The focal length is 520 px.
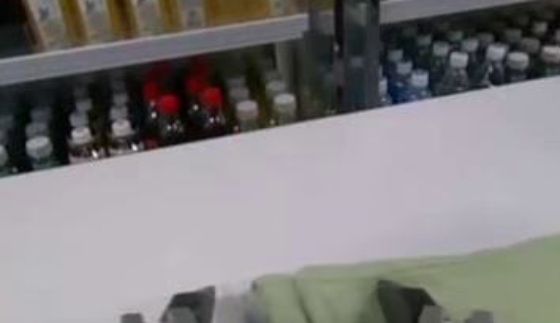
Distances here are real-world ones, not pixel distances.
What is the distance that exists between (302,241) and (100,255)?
10.3cm

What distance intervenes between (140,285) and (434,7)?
824 mm

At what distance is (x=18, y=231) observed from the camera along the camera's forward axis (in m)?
0.280

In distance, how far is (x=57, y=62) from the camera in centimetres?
77.7

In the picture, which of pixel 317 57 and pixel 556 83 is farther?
pixel 317 57

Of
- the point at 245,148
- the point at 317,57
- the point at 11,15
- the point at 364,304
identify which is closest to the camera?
the point at 364,304

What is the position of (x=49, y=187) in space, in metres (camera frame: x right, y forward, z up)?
(-0.142, 0.316, -0.016)

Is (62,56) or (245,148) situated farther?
(62,56)

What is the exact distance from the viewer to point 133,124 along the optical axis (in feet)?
2.988

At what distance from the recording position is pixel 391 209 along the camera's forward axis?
0.282 m

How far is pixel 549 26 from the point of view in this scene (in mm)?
1198

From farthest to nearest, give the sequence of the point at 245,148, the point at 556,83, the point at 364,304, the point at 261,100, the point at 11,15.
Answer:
1. the point at 261,100
2. the point at 11,15
3. the point at 556,83
4. the point at 245,148
5. the point at 364,304

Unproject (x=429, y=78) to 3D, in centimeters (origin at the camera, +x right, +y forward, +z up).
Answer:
(30.0, 105.1, 16.7)

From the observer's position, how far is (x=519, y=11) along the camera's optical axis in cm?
125.0

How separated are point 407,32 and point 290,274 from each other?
100.9 cm

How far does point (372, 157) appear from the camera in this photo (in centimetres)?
32.5

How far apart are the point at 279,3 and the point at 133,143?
1.116 ft

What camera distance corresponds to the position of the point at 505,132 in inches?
13.47

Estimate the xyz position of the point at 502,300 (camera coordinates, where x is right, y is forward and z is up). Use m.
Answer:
(0.101, 0.235, -0.063)

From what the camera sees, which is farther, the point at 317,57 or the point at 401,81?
the point at 401,81

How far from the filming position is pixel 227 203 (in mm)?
294

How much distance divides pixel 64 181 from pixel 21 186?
27 millimetres

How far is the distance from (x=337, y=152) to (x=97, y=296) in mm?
168
